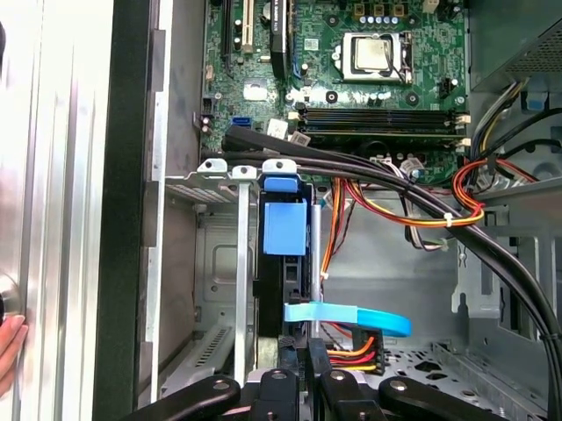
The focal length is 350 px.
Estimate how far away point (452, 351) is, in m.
0.31
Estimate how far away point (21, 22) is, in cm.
35.0
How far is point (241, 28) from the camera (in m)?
0.32
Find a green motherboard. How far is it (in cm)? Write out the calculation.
Location: (241, 87)
Edges: (204, 75), (464, 75)
Apparent size = 464 − 204 = 260 px
Physical size ≈ 24.4 cm
Depth = focal length × physical size / apparent size = 350 × 24.4 / 260 = 32.8 cm
